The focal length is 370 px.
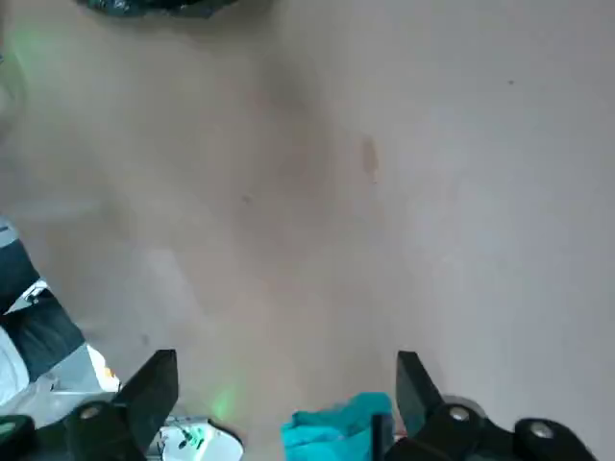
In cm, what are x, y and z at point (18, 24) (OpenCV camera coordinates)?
(-41.0, -29.8, 52.4)

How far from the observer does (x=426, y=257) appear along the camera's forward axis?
0.593m

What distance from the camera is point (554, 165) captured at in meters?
0.487

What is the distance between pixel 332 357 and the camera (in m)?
0.746

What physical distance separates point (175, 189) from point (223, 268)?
16.4 centimetres

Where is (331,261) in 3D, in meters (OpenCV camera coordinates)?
(0.037, 0.044, 0.631)

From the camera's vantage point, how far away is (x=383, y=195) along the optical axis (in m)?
0.553

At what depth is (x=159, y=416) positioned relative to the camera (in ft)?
0.407

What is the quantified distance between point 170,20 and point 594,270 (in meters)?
0.695

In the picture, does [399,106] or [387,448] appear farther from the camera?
[399,106]

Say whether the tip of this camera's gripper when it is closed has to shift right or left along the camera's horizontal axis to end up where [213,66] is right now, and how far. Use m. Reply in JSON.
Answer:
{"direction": "left", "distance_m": 0.121}

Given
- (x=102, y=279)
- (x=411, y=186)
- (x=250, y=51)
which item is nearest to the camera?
(x=250, y=51)

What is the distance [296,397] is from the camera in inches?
32.66

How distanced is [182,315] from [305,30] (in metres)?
0.578

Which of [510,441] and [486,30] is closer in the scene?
[510,441]

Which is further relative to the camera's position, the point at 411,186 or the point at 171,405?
the point at 411,186

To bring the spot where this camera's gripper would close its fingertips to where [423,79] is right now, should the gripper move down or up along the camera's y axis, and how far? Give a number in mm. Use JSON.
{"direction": "up", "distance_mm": 247}

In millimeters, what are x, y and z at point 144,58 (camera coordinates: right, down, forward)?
(-229, -248, 515)

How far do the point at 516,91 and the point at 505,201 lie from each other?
0.148 meters

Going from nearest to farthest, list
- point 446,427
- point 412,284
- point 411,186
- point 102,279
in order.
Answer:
point 446,427 < point 411,186 < point 412,284 < point 102,279

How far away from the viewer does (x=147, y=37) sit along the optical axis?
50.0cm

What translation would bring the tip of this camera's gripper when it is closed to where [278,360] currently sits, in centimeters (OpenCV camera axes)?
(-5.7, 21.1, 62.4)

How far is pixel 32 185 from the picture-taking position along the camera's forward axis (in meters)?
0.667

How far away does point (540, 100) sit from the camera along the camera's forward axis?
451 mm

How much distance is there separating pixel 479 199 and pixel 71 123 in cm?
63.7

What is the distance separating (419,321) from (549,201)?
284 mm

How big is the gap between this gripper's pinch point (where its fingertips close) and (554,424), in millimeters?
95
